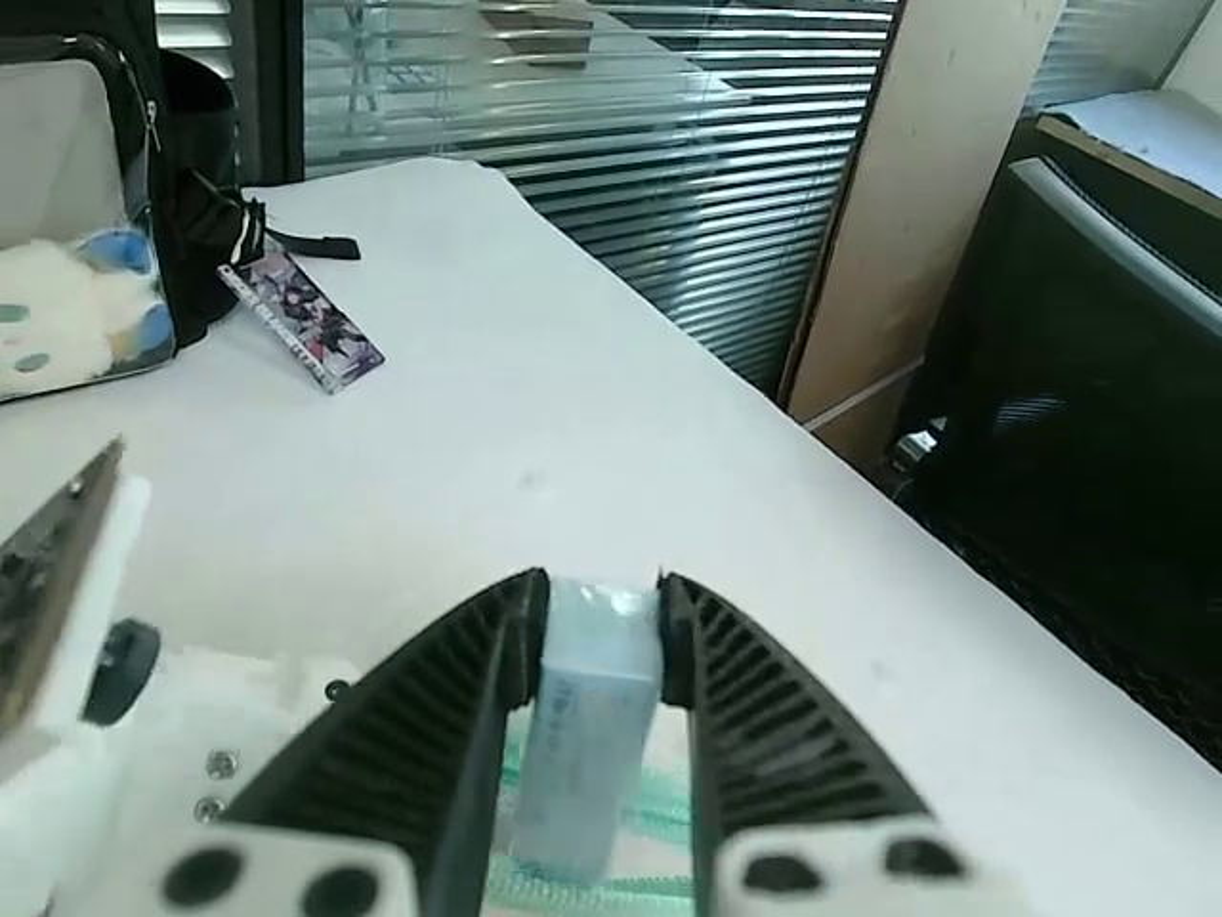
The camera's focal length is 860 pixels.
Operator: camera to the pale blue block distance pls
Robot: around 5 inches
